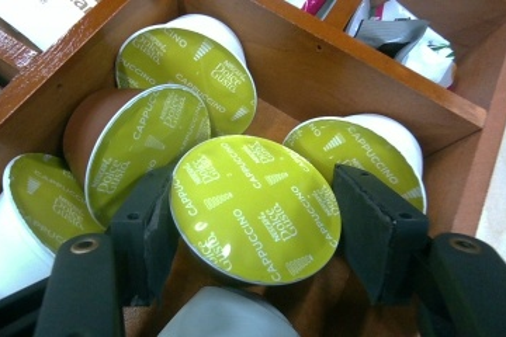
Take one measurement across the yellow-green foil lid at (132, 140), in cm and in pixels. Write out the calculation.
Actual size ≈ 1.8 cm
Edge pixels: (113, 118), (156, 168)
Apparent size = sqrt((156 - 113)^2 + (168 - 118)^2) = 66 px
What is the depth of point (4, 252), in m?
0.075
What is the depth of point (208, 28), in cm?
11.1
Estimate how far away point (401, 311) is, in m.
0.074
